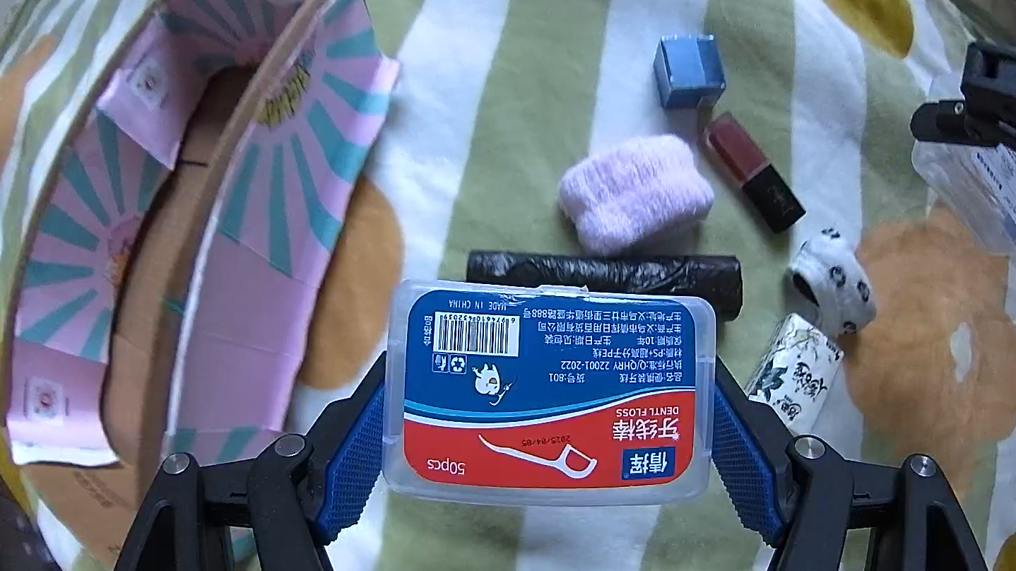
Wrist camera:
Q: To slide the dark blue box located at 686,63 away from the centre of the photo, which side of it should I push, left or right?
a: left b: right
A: a
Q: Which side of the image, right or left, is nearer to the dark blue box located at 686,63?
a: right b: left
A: a
